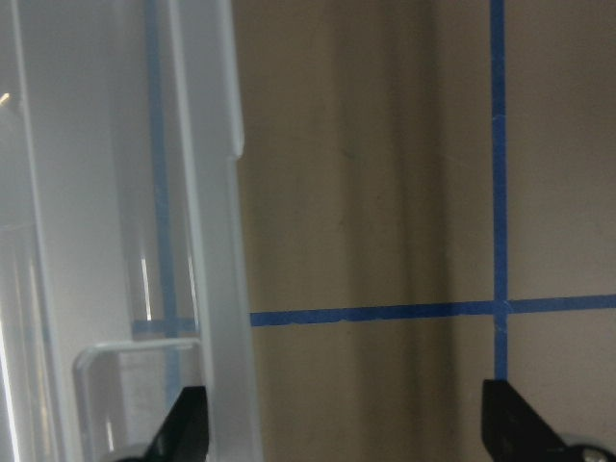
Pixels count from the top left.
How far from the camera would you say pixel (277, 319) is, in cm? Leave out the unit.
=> 31.1
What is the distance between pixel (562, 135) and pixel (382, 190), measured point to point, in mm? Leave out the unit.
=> 131
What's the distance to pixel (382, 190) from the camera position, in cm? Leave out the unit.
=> 30.7
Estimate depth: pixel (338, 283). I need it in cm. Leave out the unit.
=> 31.1
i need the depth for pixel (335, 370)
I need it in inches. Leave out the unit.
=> 12.4
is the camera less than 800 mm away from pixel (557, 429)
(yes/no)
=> yes
